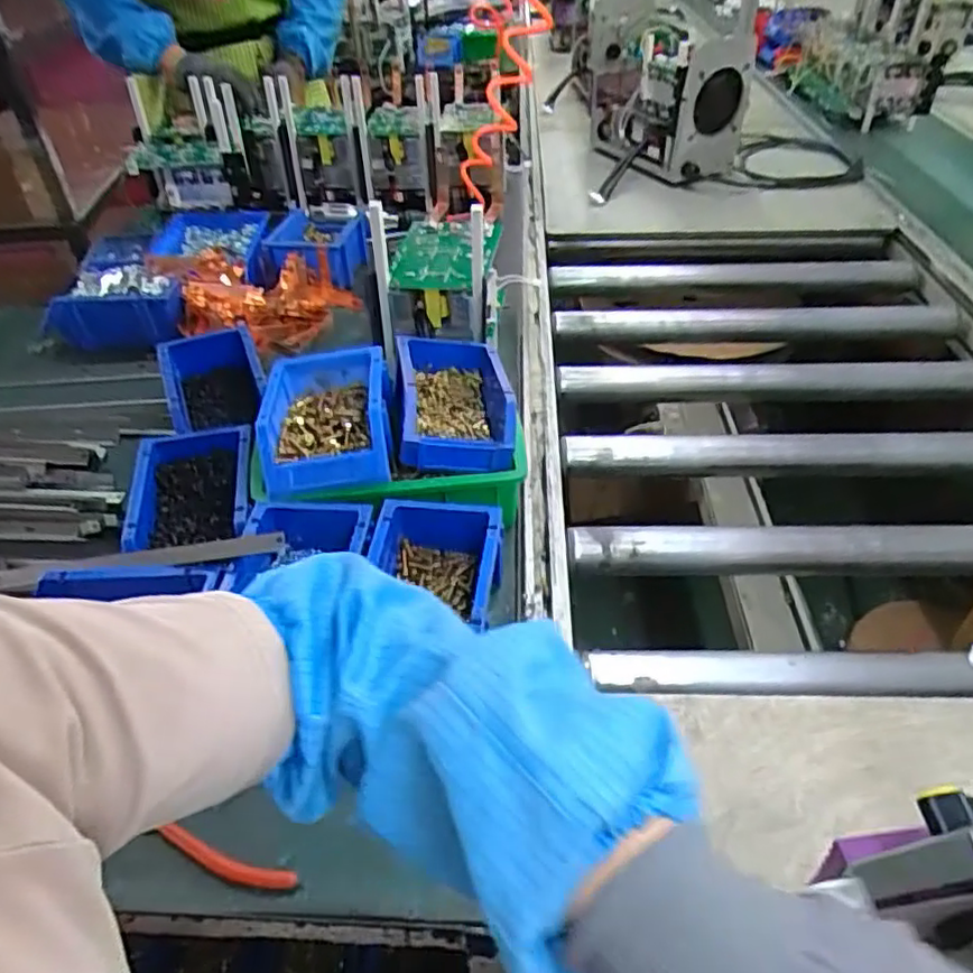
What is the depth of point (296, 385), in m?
0.618
